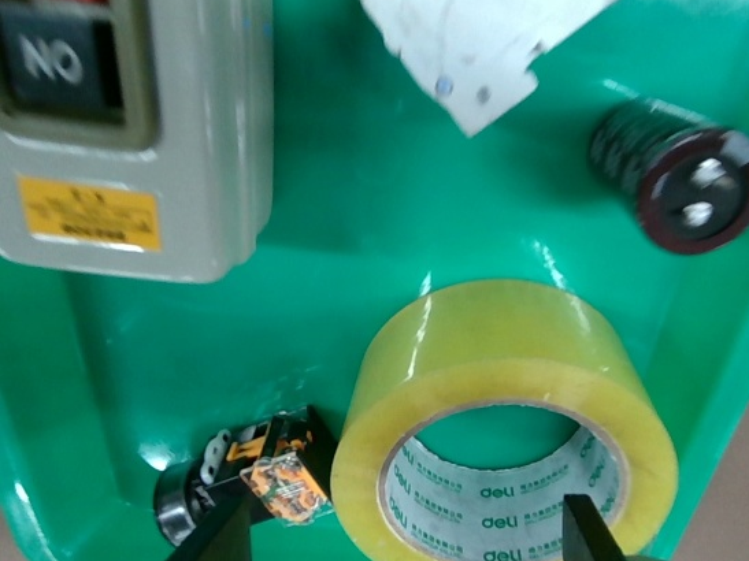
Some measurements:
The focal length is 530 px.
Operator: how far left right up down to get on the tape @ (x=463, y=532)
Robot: Right 18 millimeters and down 27 millimeters
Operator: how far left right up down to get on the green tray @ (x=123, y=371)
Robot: Left 114 millimeters and up 33 millimeters
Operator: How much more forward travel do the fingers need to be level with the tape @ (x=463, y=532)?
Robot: About 34 millimeters
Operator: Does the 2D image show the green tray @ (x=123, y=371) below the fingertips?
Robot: No
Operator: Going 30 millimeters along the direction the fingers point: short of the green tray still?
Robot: Yes
